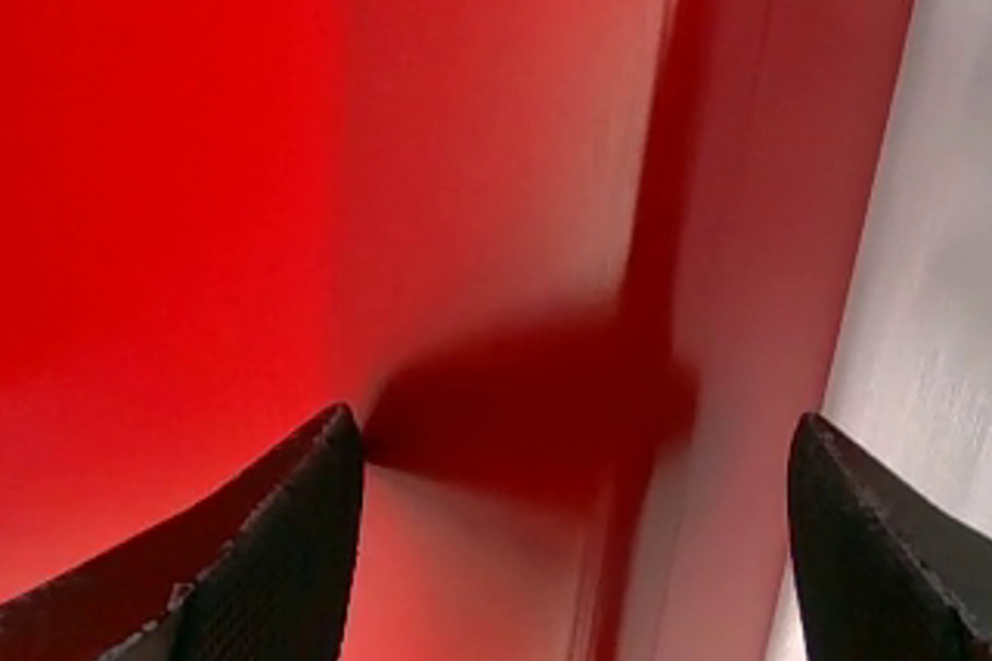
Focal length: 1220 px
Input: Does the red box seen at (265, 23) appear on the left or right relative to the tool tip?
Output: left
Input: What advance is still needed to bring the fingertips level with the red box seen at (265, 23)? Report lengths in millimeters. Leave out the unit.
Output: 32
